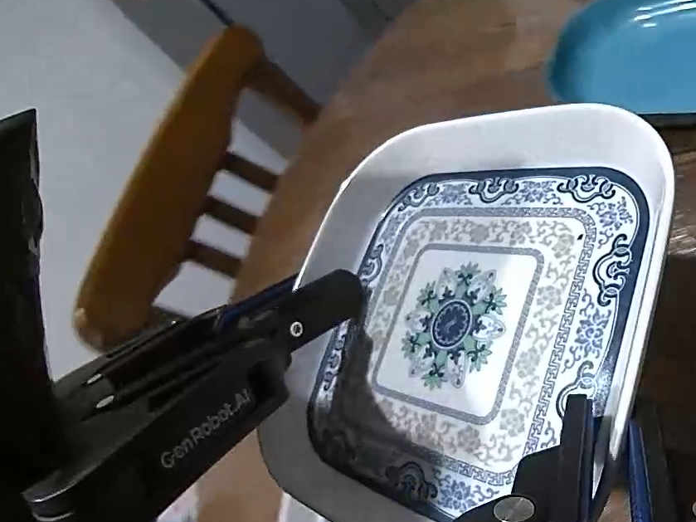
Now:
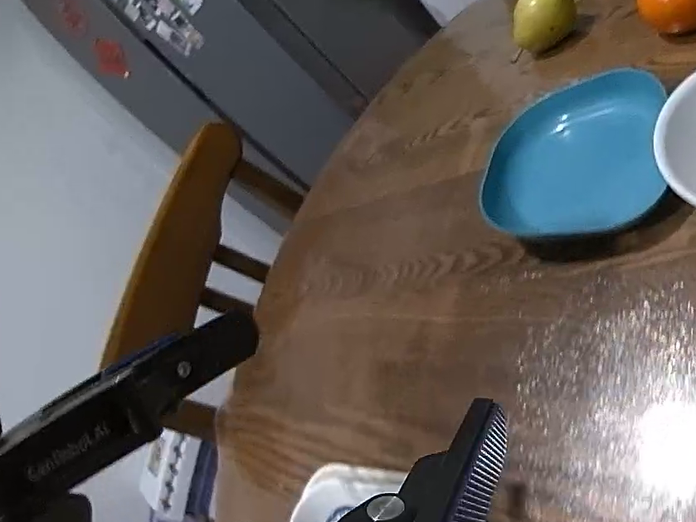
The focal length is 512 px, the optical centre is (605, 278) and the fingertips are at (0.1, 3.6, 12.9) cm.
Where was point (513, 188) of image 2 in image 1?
[580, 76]
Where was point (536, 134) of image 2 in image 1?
[608, 25]
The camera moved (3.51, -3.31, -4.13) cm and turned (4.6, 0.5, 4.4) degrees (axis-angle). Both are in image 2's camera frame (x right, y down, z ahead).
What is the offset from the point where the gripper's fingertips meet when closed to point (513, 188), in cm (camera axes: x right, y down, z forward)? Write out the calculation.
In image 1: (580, 76)
Lens distortion: too large to triangulate
Depth by eye ≈ 33.1 cm
Right of the camera ≈ -6.1 cm
Down from the camera ≈ -5.9 cm
From the fingertips = (right, down, depth) − fingertips = (-6.1, -5.9, 33.1) − (0.1, 3.6, 12.9) = (-6.2, -9.5, 20.2) cm
Between the fingers? no
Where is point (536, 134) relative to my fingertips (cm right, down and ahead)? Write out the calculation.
In image 1: (608, 25)
Lens distortion: too large to triangulate
Depth by eye ≈ 34.6 cm
Right of the camera ≈ -4.9 cm
Down from the camera ≈ -10.1 cm
From the fingertips = (right, down, depth) − fingertips = (-4.9, -10.1, 34.6) − (0.1, 3.6, 12.9) = (-5.0, -13.7, 21.7) cm
Between the fingers? no
